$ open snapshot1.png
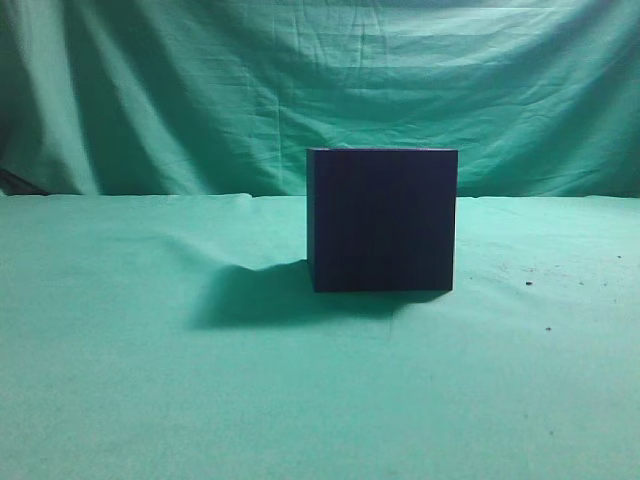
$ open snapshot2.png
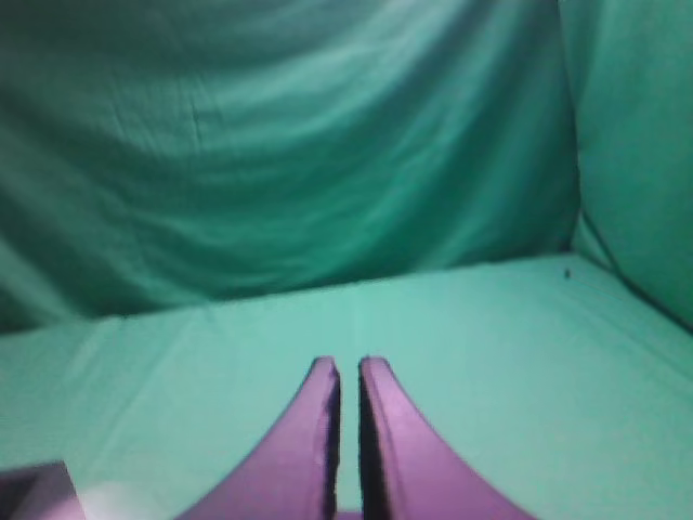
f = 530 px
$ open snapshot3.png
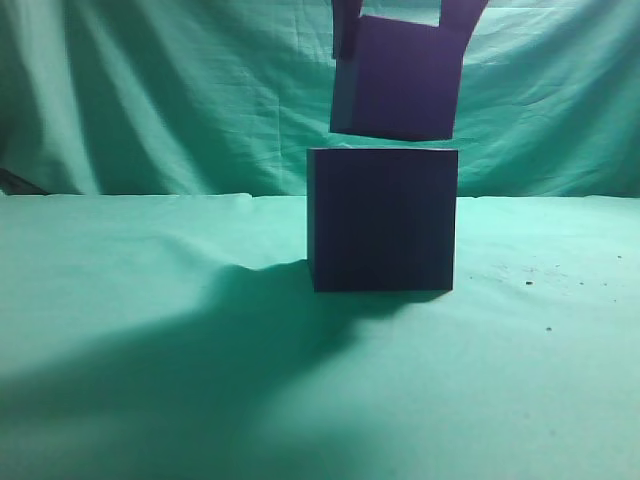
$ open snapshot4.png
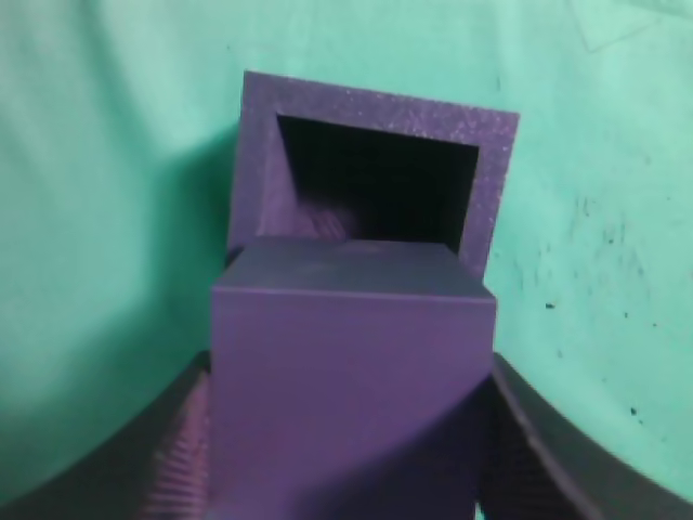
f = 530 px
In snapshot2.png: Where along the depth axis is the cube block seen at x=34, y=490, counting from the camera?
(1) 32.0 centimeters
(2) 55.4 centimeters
(1) 32.0 centimeters
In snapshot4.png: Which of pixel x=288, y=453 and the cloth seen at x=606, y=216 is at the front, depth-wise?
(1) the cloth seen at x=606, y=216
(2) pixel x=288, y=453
(2) pixel x=288, y=453
